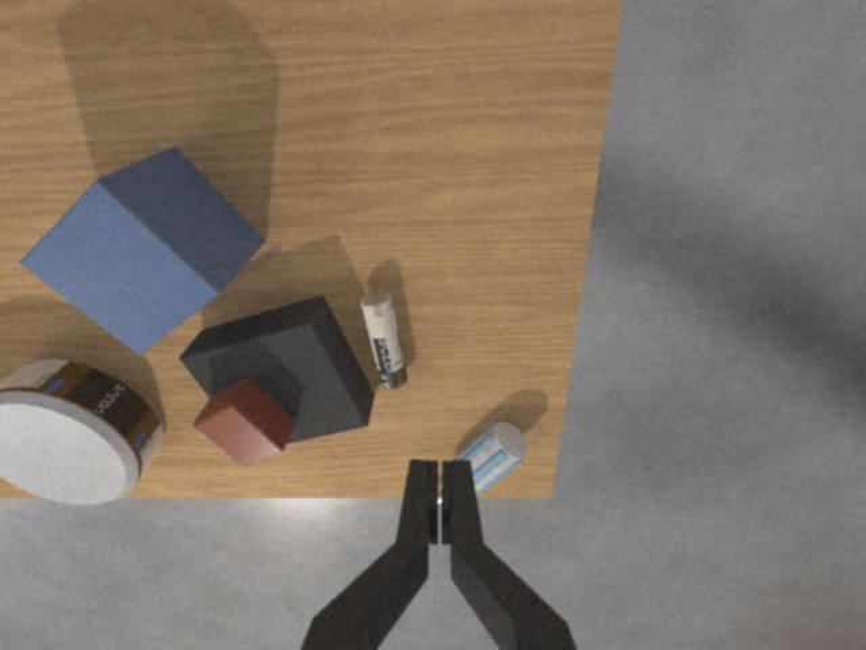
Distance from the fingertips to the battery at x=384, y=339: 99 mm.
Relative to my fingers, the spot at pixel x=748, y=446 is on my right.
Compared with the fingertips, the can at x=75, y=432 sits off to the side by 184 mm to the left.
The gap between the jaw tips and the block at x=245, y=423 is about 115 mm.
